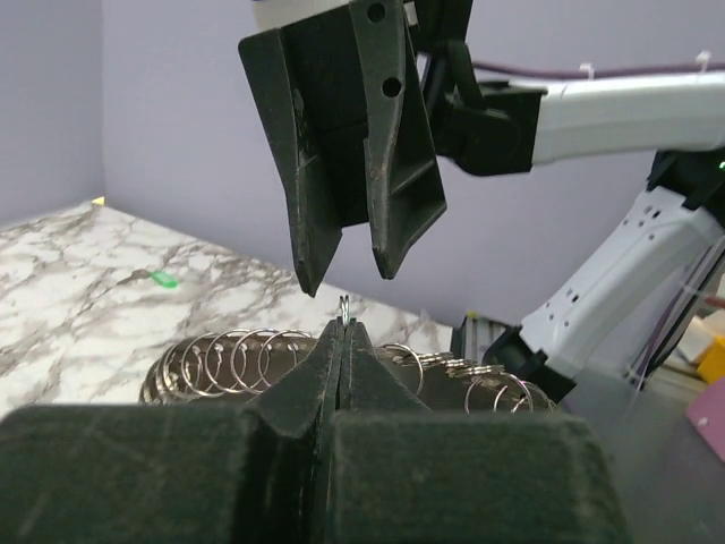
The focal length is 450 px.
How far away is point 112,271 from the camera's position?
2.135 ft

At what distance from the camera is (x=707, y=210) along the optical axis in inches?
14.85

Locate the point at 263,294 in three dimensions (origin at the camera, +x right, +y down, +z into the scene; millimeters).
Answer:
(-162, 27, 702)

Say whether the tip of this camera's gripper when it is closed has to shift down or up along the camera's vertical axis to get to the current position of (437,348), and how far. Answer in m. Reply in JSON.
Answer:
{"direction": "down", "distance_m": 0.092}

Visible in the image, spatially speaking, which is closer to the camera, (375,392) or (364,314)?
(375,392)

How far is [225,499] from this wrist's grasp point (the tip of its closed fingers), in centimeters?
11.6

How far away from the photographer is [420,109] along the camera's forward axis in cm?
20.3

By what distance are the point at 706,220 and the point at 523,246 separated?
13.96 inches

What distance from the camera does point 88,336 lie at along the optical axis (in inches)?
20.64

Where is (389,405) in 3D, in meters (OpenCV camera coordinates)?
(0.004, 0.023, 0.081)

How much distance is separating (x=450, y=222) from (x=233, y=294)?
369 mm

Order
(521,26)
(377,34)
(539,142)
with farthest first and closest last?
(521,26) > (539,142) > (377,34)

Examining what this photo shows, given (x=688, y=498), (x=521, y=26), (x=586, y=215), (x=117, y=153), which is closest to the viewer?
(x=688, y=498)

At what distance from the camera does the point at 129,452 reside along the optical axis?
32 millimetres

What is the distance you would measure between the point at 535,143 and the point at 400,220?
180 mm

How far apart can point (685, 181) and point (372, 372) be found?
42.0cm

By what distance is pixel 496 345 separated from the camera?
1.622 ft

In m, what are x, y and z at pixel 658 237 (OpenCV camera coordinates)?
(0.265, -0.036, 0.397)

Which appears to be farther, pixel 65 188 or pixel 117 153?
pixel 117 153

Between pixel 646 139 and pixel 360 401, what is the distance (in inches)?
14.05

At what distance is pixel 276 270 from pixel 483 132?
547 mm

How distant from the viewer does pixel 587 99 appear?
309 millimetres

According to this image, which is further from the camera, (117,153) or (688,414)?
(117,153)

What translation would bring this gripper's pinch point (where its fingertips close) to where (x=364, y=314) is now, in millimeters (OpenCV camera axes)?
(4, 42, 575)

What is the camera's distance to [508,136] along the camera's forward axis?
0.975 ft

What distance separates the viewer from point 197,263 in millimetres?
732

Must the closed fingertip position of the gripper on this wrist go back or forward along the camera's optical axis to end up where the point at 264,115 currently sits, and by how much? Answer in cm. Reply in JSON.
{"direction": "forward", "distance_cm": 5.0}
